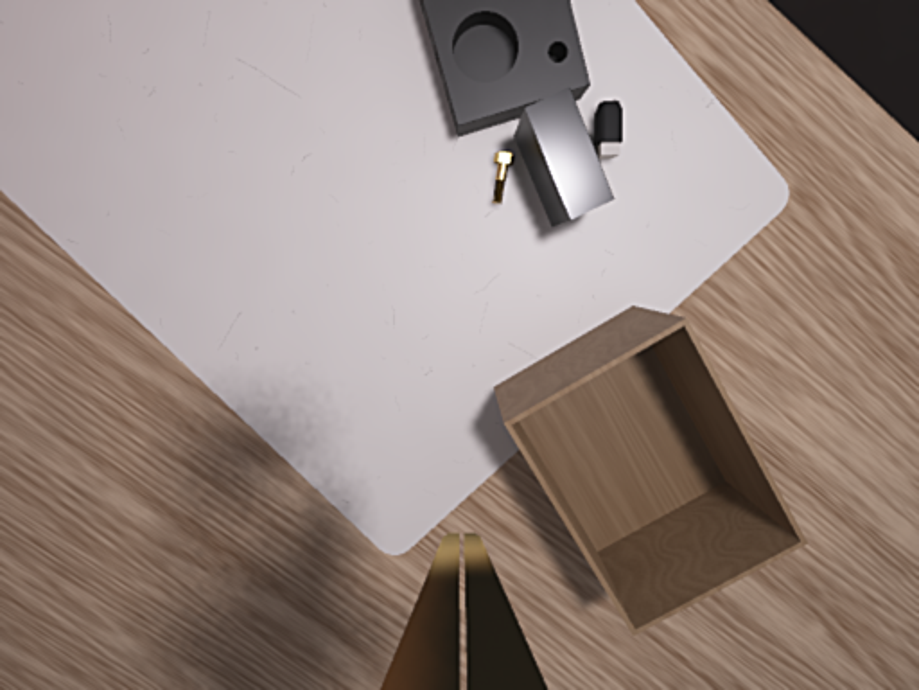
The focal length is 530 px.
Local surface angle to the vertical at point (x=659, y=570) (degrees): 0°
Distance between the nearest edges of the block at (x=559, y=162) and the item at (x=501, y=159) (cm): 0.6 centimeters
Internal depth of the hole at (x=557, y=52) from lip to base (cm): 2.5 centimeters
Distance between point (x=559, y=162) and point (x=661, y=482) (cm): 25.7 centimeters
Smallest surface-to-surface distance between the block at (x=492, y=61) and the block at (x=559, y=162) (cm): 0.6 centimeters
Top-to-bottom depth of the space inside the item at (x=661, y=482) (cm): 9.2 centimeters
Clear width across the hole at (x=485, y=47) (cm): 4.3 centimeters
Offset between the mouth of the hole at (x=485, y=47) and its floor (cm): 2.0 centimeters
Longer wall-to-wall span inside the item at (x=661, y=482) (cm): 15.5 centimeters
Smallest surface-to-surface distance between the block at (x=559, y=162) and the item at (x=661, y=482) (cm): 7.8 centimeters
